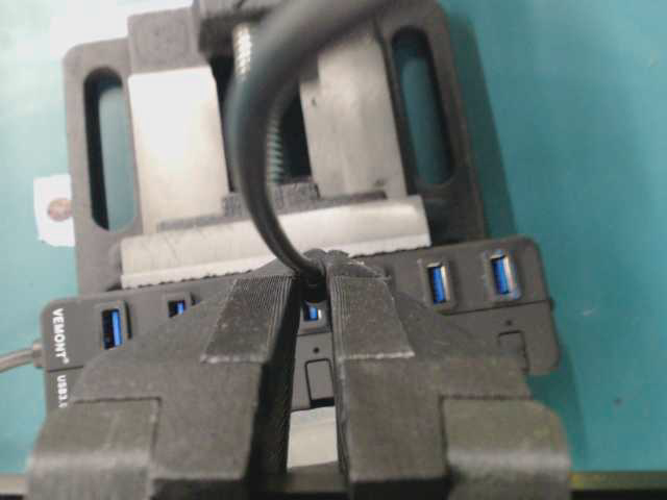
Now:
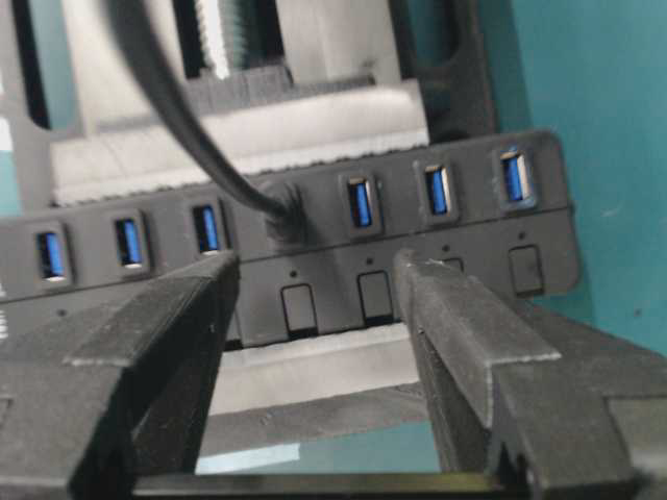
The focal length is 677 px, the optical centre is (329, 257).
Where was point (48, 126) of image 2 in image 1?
[107, 228]
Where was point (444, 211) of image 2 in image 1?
[443, 301]
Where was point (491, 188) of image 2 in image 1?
[482, 282]
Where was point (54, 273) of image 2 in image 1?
[114, 344]
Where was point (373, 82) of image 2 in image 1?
[385, 197]
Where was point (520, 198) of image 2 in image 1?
[507, 291]
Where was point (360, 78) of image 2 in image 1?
[374, 193]
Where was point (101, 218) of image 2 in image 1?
[158, 299]
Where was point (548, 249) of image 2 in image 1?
[531, 334]
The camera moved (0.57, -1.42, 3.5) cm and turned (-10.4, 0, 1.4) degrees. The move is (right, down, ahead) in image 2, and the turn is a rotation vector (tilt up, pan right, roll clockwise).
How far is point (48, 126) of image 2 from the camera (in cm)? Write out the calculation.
Match in image 1: (107, 228)
Lens distortion: small
Without the rotation = (107, 228) rotated by (10.4, 0, -1.4) degrees = (99, 108)
Shift in x = 99 - 48 = 51 px
Pixels from centre = 99 - 329 = -230 px
Depth = (focal length * move right - pixels from centre * move ahead) / shift = (677 * 0.57 - (-230) * 3.5) / 51 = (385.89 - (-805)) / 51 = 1190.89 / 51 = 23.4 cm
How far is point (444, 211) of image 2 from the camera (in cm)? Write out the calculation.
Match in image 1: (443, 301)
Lens distortion: small
Without the rotation = (443, 301) rotated by (10.4, 0, -1.4) degrees = (443, 175)
Shift in y = 175 - 211 = -36 px
Pixels from centre = 175 - 257 = -82 px
Depth = (focal length * move down - pixels from centre * move ahead) / shift = (677 * (-1.42) - (-82) * 3.5) / (-36) = (-961.34 - (-287)) / (-36) = -674.34 / (-36) = 18.7 cm
